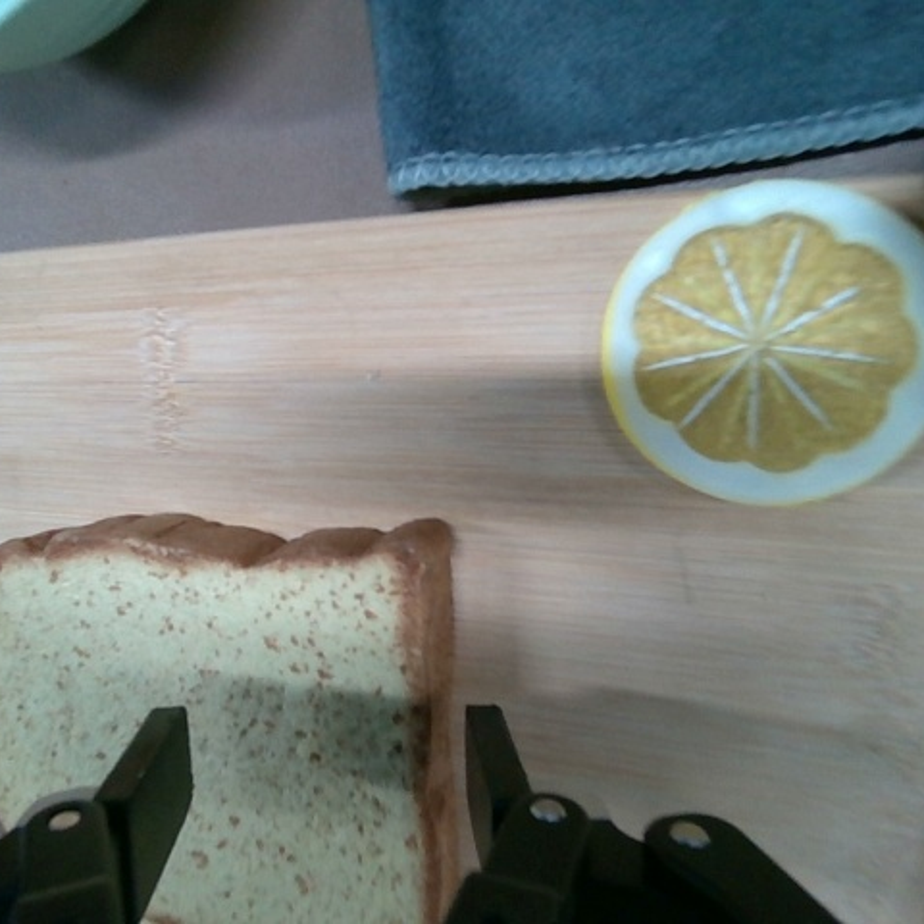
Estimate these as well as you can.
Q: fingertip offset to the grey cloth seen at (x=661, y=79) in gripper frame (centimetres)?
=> Right: 6.6 centimetres, up: 13.6 centimetres, back: 0.5 centimetres
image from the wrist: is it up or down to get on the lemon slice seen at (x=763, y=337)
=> Up
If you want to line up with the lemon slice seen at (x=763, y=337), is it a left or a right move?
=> Right
